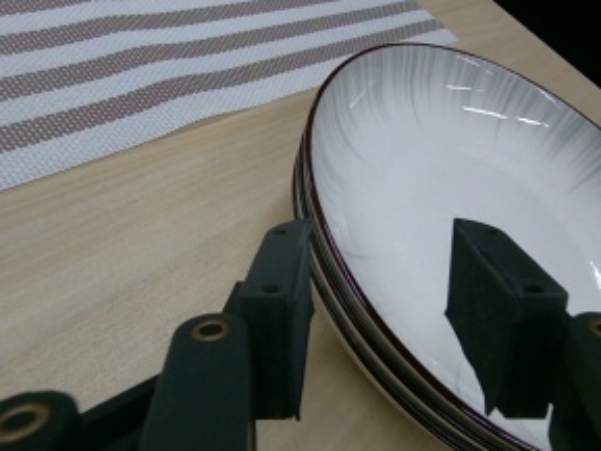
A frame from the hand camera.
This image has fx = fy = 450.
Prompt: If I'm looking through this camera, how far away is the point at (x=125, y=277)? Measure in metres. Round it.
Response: about 0.15 m

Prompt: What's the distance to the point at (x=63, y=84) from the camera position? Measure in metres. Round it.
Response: about 0.19 m

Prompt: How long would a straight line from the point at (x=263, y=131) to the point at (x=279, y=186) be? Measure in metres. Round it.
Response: about 0.03 m

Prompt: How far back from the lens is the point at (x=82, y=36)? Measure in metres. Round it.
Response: about 0.20 m

